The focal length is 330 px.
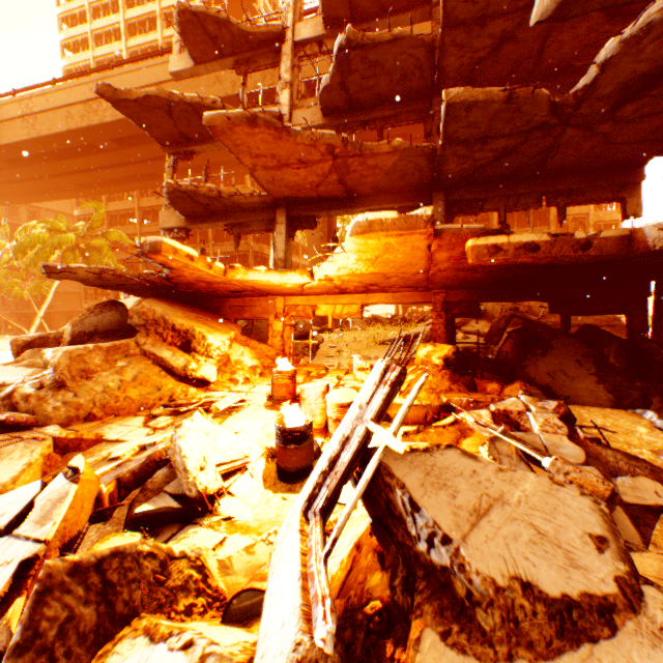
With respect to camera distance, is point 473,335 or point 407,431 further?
point 473,335

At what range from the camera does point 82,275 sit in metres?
9.01

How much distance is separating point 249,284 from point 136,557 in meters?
7.34

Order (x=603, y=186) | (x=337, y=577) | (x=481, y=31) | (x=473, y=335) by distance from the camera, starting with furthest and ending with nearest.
(x=473, y=335)
(x=603, y=186)
(x=481, y=31)
(x=337, y=577)

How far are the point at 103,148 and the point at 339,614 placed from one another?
35468 millimetres

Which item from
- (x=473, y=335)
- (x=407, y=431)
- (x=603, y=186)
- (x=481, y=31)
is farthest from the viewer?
(x=473, y=335)

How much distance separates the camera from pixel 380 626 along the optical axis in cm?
199

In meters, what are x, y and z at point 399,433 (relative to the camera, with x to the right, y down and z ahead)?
(1.07, 1.61, 5.23)

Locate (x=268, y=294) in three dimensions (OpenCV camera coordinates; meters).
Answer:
(-2.02, -1.19, 10.70)

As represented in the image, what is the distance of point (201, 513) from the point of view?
3.86 meters

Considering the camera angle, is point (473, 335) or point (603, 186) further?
point (473, 335)

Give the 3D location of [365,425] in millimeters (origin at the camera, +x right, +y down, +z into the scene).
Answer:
(248, 689, 2438)

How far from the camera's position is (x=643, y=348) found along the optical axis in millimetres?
6668

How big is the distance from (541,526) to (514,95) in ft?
24.5

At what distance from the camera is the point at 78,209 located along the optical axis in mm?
43000

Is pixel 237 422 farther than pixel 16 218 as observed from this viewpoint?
No

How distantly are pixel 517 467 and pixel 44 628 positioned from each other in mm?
4247

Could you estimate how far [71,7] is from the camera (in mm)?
40156

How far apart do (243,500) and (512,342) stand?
6781mm

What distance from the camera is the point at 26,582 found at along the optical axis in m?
2.31

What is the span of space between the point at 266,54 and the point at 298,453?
45.7 feet

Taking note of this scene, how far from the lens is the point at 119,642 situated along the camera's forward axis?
192cm

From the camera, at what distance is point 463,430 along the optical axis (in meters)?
5.29
